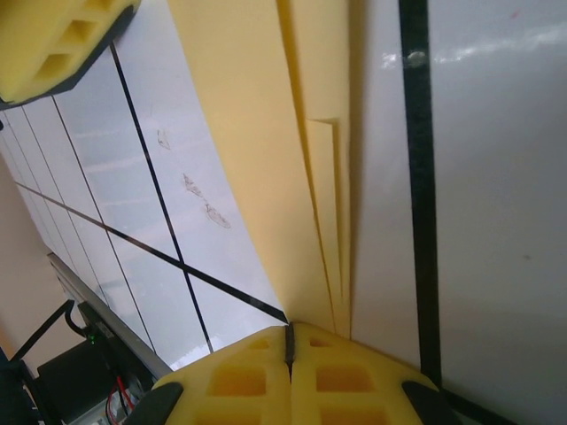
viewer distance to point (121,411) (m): 0.351
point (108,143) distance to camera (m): 0.148
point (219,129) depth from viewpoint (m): 0.080
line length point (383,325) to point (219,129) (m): 0.055
